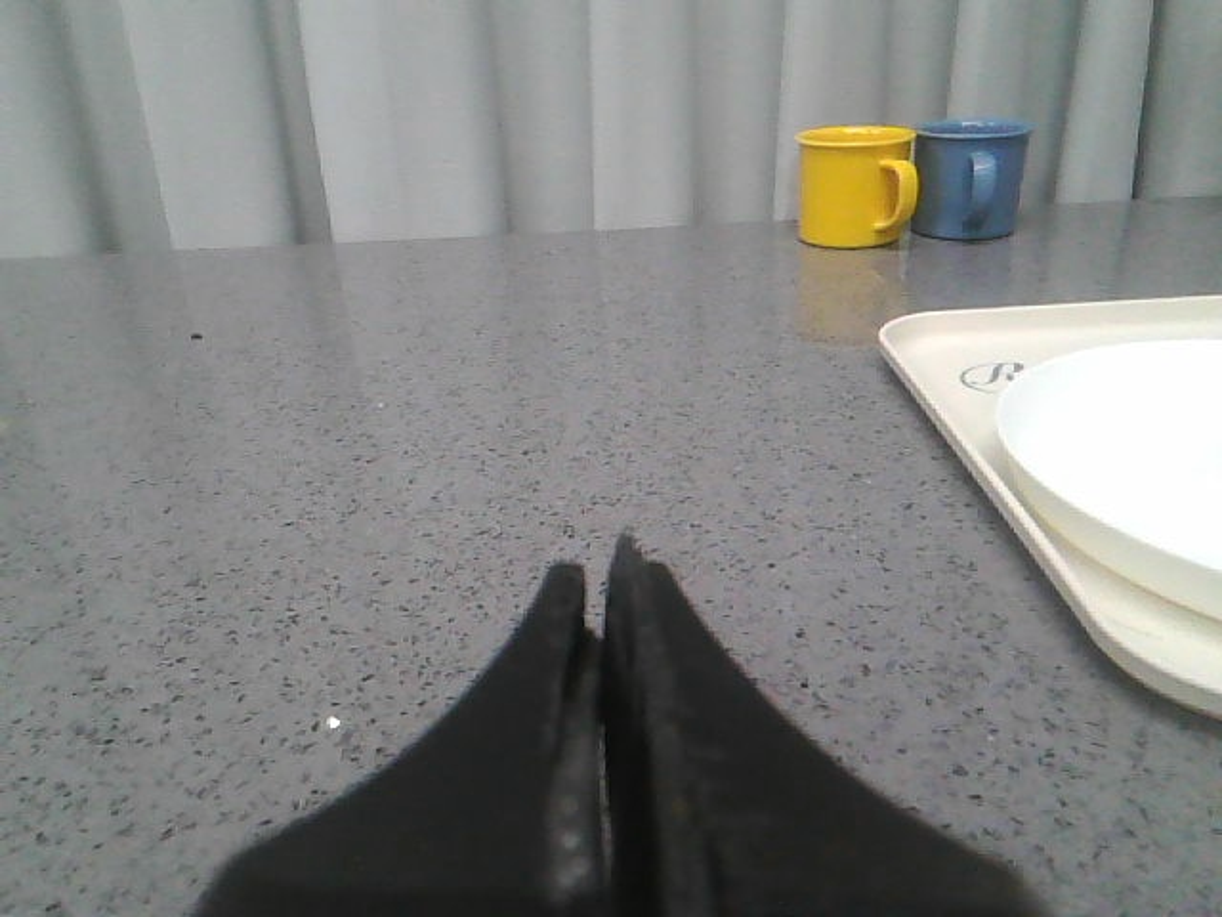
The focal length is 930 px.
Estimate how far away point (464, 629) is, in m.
0.26
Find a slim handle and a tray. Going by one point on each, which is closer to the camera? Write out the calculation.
Slim handle: at (982, 167), depth ≈ 57.6 cm
Tray: at (957, 358), depth ≈ 41.5 cm
Comparison: 41.5 < 57.6
Answer: tray
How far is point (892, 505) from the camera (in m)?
0.30
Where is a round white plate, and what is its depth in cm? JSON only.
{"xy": [1110, 430], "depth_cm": 33.8}
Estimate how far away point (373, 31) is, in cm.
63.8
